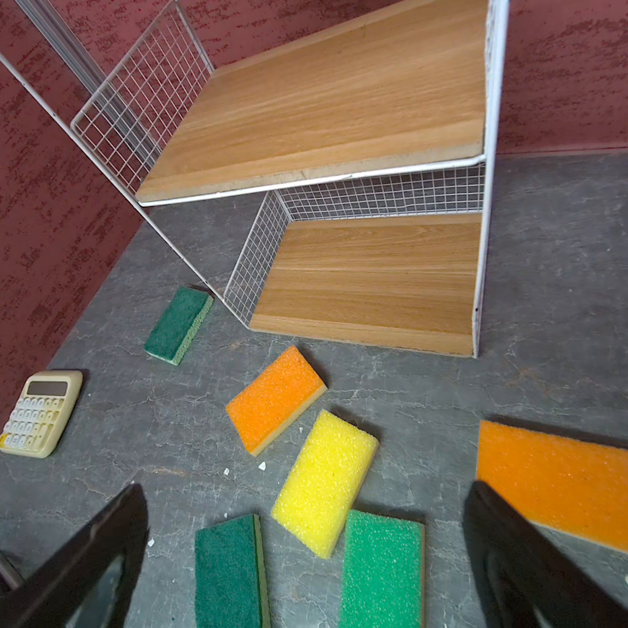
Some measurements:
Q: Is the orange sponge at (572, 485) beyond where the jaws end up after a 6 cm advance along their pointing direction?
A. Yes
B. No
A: A
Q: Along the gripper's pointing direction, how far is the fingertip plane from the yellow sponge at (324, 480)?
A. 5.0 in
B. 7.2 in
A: B
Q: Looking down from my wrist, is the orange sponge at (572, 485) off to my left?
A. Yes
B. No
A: B
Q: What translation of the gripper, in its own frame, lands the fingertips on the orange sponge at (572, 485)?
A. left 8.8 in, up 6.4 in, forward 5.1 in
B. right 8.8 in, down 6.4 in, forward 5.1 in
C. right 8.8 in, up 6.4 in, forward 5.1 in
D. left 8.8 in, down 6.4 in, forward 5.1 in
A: B
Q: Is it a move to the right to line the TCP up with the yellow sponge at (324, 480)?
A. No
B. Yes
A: B
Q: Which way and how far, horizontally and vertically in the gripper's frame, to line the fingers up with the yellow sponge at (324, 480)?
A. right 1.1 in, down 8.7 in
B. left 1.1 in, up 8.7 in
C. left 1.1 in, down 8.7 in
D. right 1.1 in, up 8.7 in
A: A
